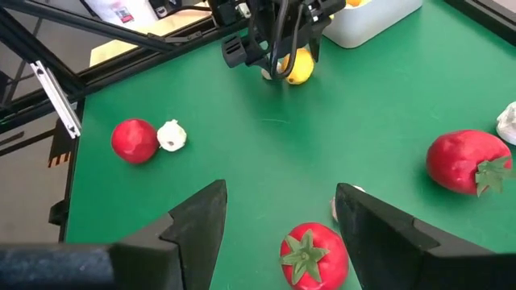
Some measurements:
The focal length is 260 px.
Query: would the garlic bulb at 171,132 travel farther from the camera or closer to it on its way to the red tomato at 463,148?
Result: Closer
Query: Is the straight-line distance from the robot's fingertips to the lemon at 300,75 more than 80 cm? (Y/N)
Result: N
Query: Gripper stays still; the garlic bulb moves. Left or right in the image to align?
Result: Right
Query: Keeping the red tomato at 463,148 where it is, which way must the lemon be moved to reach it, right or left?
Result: Right
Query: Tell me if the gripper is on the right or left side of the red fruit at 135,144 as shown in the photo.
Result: Right
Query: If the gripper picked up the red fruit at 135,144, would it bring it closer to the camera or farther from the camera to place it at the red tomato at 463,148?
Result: Closer
